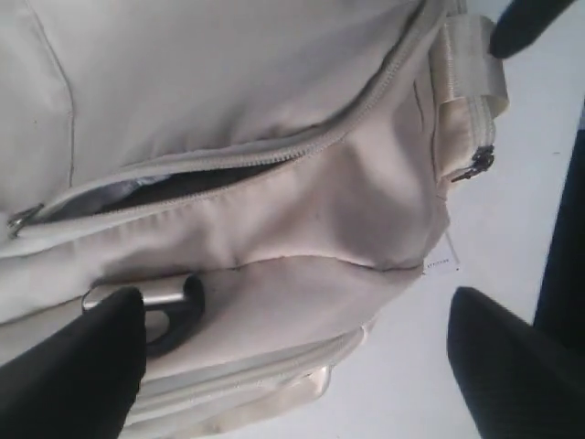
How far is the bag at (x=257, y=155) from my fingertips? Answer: About 7.0 centimeters.
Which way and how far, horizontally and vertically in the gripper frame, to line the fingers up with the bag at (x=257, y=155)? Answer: 1.4 centimeters to the left, 2.8 centimeters up.
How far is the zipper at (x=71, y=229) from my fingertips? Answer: About 10.5 centimeters.
